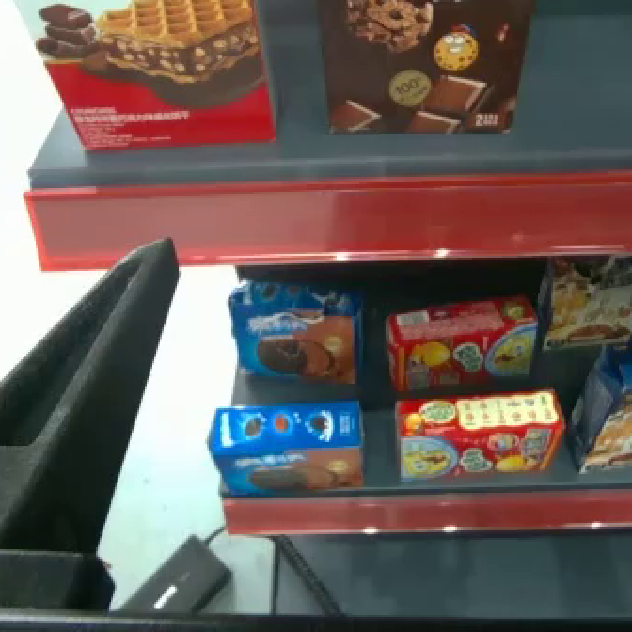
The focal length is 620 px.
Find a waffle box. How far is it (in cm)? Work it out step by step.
Location: (151, 40)
Edges: (37, 53), (259, 41)
Apparent span = sqrt((259 - 37)^2 + (53 - 41)^2) = 222 px
Real span ≈ 9.7 cm
Depth = focal length * real span / apparent span = 620 * 9.7 / 222 = 27.1 cm
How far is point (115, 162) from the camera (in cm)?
29.9
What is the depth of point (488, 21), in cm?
26.4
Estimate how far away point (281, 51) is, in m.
0.347
